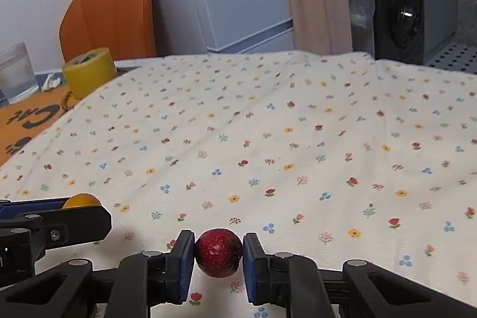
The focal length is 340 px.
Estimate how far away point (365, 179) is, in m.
0.218
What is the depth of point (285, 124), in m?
0.297
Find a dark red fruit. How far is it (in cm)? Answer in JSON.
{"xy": [217, 251], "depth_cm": 12.8}
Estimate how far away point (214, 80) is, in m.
0.410
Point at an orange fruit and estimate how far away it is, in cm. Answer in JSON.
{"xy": [80, 197], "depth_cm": 18.1}
